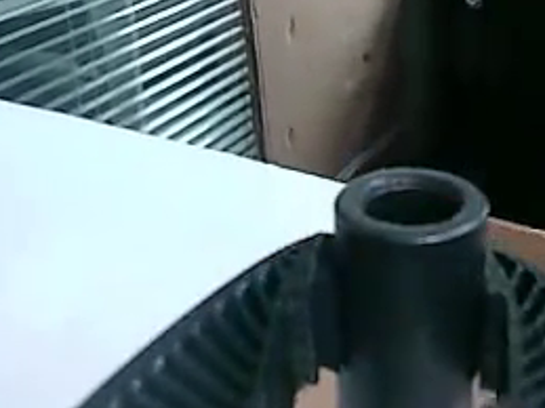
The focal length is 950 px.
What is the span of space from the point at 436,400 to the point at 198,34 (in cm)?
108.5

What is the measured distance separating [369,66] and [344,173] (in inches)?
6.82

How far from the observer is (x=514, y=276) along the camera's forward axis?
0.423ft

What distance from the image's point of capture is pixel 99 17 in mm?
1062

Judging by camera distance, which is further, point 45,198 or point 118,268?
point 45,198

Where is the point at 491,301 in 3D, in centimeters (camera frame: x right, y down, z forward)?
(3.0, 1.4, 13.0)

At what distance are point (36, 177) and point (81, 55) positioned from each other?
1.555ft

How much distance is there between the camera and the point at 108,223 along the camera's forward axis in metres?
0.55

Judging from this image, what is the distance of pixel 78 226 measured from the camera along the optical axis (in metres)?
0.55

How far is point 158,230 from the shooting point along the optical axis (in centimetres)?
54.3

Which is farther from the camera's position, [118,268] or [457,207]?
[118,268]

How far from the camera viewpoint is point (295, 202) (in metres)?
0.56

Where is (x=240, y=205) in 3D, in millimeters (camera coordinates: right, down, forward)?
(-18, 0, 561)

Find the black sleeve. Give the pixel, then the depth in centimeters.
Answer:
(413,341), 13.1 centimeters

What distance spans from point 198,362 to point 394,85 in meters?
1.47

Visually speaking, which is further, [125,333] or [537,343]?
[125,333]

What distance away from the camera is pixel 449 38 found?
67.33 inches

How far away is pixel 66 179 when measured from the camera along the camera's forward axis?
600 millimetres
